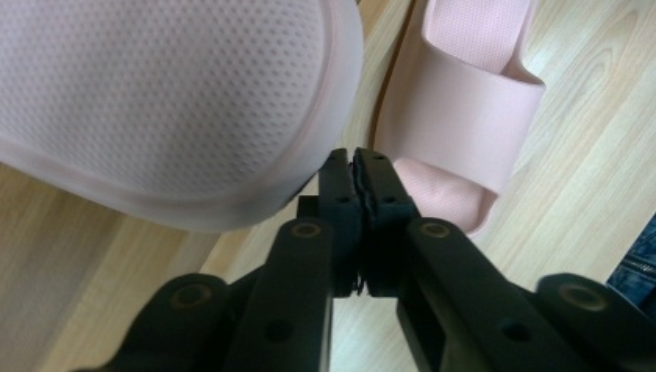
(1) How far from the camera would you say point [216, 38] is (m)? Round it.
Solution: 0.10 m.
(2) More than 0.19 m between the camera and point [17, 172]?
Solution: Yes.
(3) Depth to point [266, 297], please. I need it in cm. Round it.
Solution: 6 cm.
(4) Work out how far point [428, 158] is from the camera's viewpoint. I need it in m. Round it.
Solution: 0.25 m.
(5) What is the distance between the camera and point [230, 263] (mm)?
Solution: 300 mm.
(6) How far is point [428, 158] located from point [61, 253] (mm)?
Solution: 327 mm.
